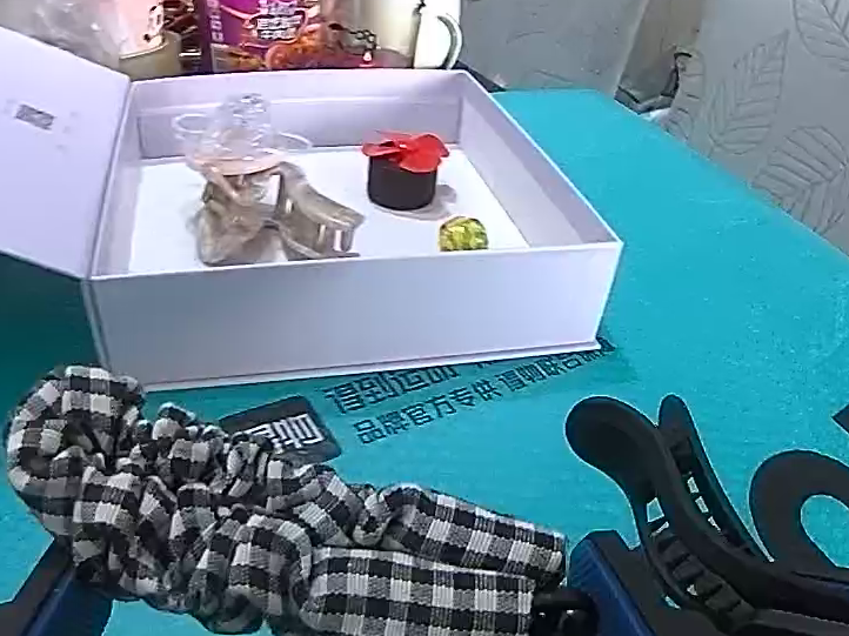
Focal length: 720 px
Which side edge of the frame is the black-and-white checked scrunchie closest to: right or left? left
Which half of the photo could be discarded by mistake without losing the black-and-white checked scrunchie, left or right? right
